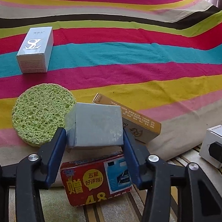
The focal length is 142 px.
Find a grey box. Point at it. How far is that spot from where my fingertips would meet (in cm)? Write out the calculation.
Where the fingertips would meet: pixel (92, 130), depth ~ 13.1 cm
Grey box: pixel (97, 126), depth ~ 10.1 cm
Ahead = object depth - fingertip depth = 10.1 - 13.1 = -3.0 cm
Right of the fingertips ~ 0.4 cm
Down from the fingertips ~ -1.1 cm
Distance = sqrt(ahead**2 + right**2 + down**2) = sqrt((-3.0)**2 + 0.4**2 + (-1.1)**2) = 3.2 cm
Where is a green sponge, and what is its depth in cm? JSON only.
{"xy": [42, 113], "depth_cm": 14.6}
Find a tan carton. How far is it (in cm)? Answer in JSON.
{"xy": [132, 118], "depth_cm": 13.6}
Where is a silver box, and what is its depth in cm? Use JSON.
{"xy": [35, 50], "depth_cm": 17.6}
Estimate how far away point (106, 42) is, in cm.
26.2
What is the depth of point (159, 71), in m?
0.232
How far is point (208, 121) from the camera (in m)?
0.179
